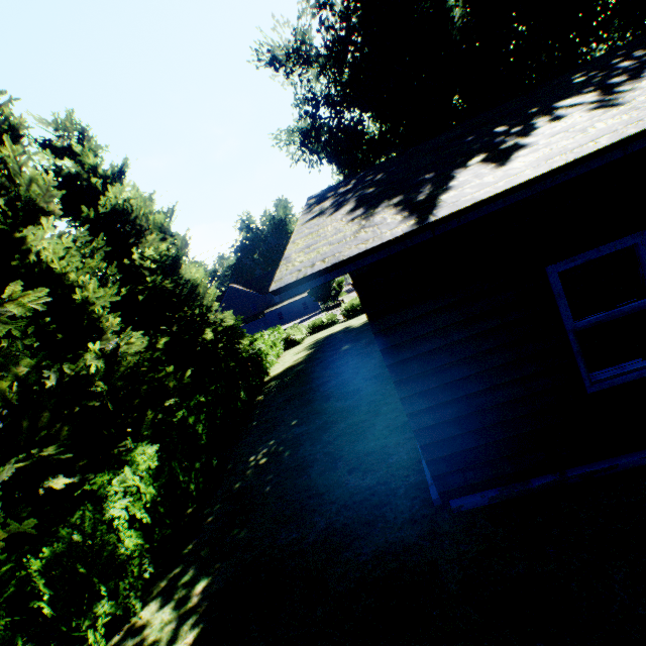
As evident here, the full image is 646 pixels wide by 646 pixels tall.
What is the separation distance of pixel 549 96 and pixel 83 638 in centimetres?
1142

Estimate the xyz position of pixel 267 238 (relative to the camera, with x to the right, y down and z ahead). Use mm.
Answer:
(-13401, -20533, 78688)

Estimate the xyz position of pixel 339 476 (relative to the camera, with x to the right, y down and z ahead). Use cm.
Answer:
(32, 295, 620)

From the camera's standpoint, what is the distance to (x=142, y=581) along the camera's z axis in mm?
5098

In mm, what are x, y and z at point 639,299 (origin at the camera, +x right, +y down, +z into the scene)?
(7968, -597, 8133)

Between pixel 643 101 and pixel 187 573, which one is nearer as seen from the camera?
pixel 643 101

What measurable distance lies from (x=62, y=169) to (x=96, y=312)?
24.9ft

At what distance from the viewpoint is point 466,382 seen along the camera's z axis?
4020 mm

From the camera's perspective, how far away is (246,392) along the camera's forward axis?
13.1 metres

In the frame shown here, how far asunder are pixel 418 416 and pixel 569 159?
121 inches

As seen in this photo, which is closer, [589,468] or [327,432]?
[589,468]

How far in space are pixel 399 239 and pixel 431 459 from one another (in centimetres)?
307

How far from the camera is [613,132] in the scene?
8.02ft

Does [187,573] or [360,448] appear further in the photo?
[360,448]

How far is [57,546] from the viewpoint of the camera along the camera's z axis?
4242mm

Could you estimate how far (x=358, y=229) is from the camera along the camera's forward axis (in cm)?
332

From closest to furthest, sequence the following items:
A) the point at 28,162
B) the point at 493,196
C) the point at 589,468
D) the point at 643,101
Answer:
the point at 493,196 → the point at 643,101 → the point at 589,468 → the point at 28,162

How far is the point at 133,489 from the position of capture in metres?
5.76

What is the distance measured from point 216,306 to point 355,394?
1150cm

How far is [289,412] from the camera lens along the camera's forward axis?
11.1m

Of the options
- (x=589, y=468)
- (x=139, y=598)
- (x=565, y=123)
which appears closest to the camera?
(x=565, y=123)

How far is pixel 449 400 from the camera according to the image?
409cm

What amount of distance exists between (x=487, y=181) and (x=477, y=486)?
12.1 feet
